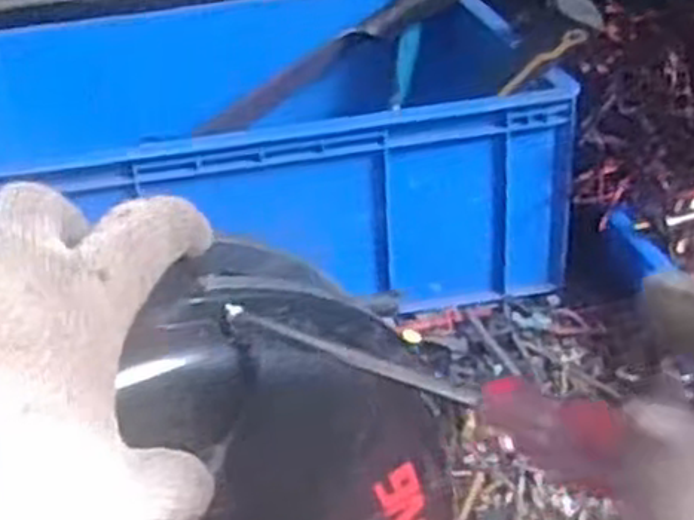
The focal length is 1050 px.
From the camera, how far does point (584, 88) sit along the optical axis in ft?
2.623

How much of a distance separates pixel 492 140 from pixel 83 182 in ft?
0.989

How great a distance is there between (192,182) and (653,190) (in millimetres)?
340

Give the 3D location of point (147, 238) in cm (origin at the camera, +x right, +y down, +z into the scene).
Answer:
(-6.0, -0.7, 31.3)

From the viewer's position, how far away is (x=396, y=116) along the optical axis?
2.490 feet

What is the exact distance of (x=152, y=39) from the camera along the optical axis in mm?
1035

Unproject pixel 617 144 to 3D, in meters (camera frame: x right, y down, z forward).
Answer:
(0.203, -0.088, 0.814)

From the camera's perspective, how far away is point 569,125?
774mm

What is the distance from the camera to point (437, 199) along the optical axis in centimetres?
80.4

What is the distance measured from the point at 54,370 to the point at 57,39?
2.655 ft

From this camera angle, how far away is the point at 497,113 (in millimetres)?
773

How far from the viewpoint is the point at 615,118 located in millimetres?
805

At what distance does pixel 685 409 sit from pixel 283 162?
0.557 metres

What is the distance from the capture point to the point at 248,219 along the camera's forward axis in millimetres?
767

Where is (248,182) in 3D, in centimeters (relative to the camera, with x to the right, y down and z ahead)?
(-7.2, -5.7, 75.8)

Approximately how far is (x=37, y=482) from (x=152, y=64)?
2.709ft

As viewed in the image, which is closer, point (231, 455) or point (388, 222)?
point (231, 455)

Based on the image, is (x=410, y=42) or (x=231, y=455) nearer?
(x=231, y=455)

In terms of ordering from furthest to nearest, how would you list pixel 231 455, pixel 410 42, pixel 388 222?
pixel 410 42 > pixel 388 222 > pixel 231 455

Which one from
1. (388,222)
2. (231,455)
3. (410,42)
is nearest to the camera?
(231,455)

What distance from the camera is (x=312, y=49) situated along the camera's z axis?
1022mm

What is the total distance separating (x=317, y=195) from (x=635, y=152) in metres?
0.240
